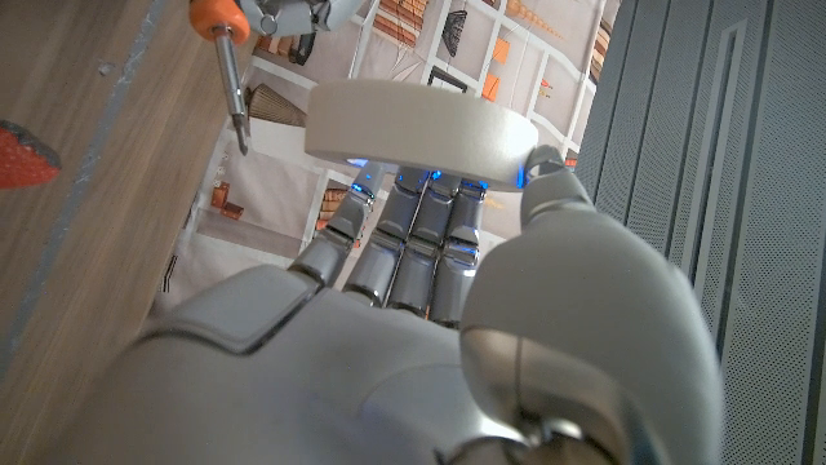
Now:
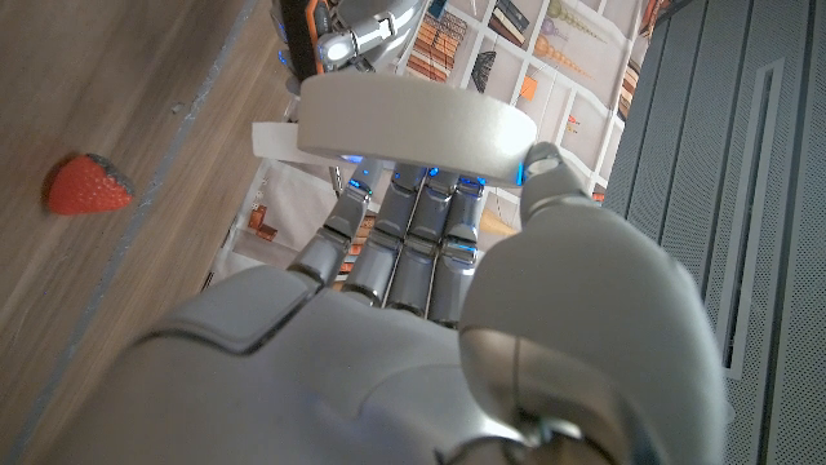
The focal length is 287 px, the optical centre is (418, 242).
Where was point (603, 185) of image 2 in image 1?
[575, 150]
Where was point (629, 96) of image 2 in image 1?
[600, 58]
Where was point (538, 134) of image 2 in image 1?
[512, 100]
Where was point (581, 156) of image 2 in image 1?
[554, 121]
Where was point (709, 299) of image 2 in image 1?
hidden
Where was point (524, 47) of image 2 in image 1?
[496, 6]
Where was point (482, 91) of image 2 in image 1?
[454, 56]
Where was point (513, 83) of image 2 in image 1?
[485, 45]
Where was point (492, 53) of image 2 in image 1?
[462, 13]
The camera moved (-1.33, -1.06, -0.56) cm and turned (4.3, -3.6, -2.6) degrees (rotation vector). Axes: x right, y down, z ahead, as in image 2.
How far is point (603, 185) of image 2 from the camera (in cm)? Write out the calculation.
Match in image 1: (575, 150)
Lens distortion: small
Corrected for the turn = (575, 150) rotated by (-4.3, 3.6, 2.6) degrees = (599, 178)
Disparity in y = 178 - 185 = -7 px, too small to triangulate
Estimated depth ≈ 83.2 cm
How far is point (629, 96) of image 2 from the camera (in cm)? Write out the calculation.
Match in image 1: (600, 58)
Lens distortion: small, but non-square pixels can throw off triangulation
Estimated depth ≈ 86.1 cm
